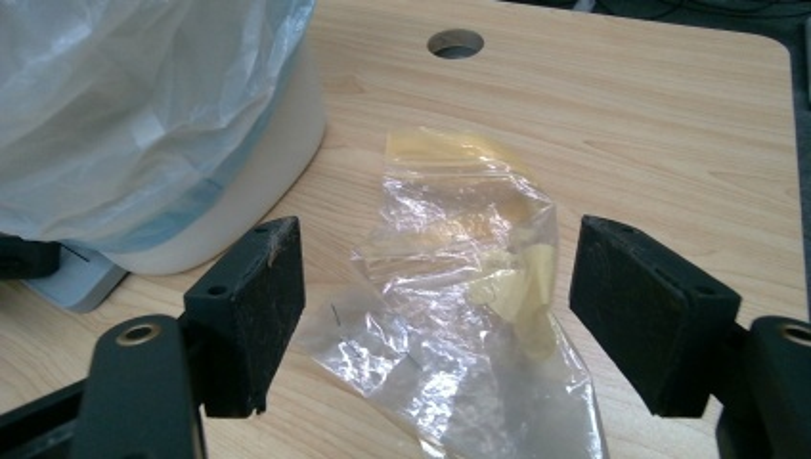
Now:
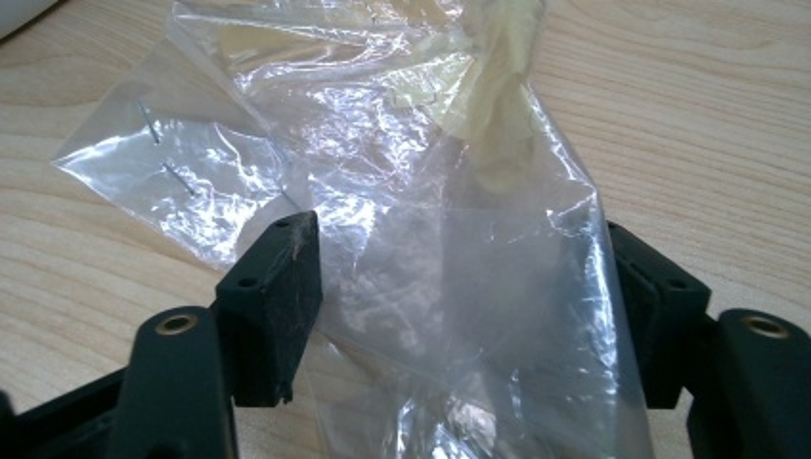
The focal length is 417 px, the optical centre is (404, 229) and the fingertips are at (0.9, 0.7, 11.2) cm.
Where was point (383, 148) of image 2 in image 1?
[465, 327]
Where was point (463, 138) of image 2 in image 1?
[513, 323]
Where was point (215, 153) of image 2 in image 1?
[369, 331]
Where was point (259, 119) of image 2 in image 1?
[393, 309]
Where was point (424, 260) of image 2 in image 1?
[493, 398]
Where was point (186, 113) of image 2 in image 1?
[353, 307]
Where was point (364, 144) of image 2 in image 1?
[454, 325]
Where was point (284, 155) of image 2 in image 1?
[407, 331]
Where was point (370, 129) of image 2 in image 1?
[457, 315]
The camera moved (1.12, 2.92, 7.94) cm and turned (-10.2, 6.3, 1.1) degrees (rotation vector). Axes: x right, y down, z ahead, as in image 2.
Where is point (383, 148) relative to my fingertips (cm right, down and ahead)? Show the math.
In image 1: (465, 327)
Lens distortion: small
Without the rotation = (465, 327) rotated by (10.2, -6.3, -1.1) degrees = (419, 250)
Disparity in y = 250 − 148 = 102 px
Pixels from centre = 250 − 229 = 21 px
Depth = (focal length × move down − pixels from centre × move ahead) / disparity = (417 × 2.92 − 21 × 7.94) / 102 = (1217.64 − 166.74) / 102 = 1050.9 / 102 = 10.3 cm
Right of the camera = (x − centre x) × depth / focal length = (383 − 404) × 10.3 / 417 = -0.5 cm
Down from the camera = (y − centre y) × depth / focal length = (148 − 229) × 10.3 / 417 = -2.0 cm
Offset = (right, down, depth) − fingertips = (-0.5, -2.0, 10.3) − (0.9, 0.7, 11.2) = (-1.4, -2.7, -0.9) cm
Would the fingertips close on that exact spot? no
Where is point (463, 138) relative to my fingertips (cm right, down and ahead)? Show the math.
In image 1: (513, 323)
Lens distortion: small
Without the rotation = (513, 323) rotated by (10.2, -6.3, -1.1) degrees = (464, 244)
Disparity in y = 244 − 138 = 106 px
Pixels from centre = 244 − 229 = 15 px
Depth = (focal length × move down − pixels from centre × move ahead) / disparity = (417 × 2.92 − 15 × 7.94) / 106 = (1217.64 − 119.1) / 106 = 1098.54 / 106 = 10.4 cm
Right of the camera = (x − centre x) × depth / focal length = (463 − 404) × 10.4 / 417 = 1.5 cm
Down from the camera = (y − centre y) × depth / focal length = (138 − 229) × 10.4 / 417 = -2.3 cm
Offset = (right, down, depth) − fingertips = (1.5, -2.3, 10.4) − (0.9, 0.7, 11.2) = (0.6, -3.0, -0.8) cm
Would the fingertips close on that exact spot? no
